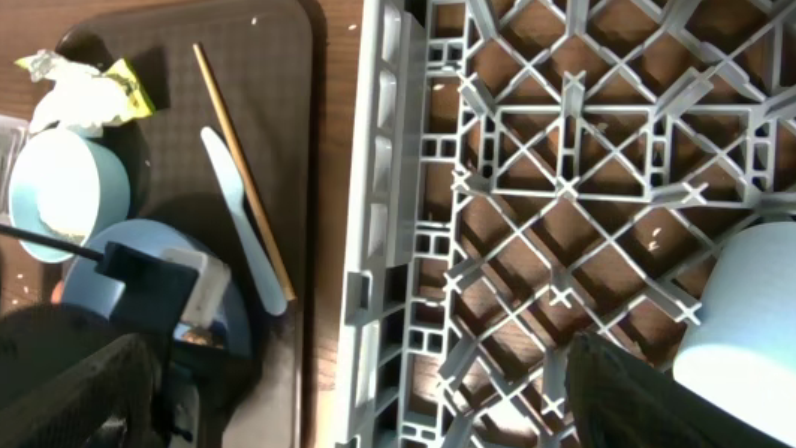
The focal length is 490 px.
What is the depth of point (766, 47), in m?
0.273
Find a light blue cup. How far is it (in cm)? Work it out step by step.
Location: (69, 168)
Endpoints: (12, 172), (130, 201)
Size in pixels = √((130 − 12)² + (201 − 172)²) = 122 px
Real size ≈ 11.7 cm
Depth = focal length × real size ÷ size in pixels = 490 × 11.7 ÷ 122 = 47.0 cm
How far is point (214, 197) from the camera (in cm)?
42.1
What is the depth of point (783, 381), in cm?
18.5
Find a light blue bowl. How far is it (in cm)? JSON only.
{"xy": [92, 289], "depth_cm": 40.7}
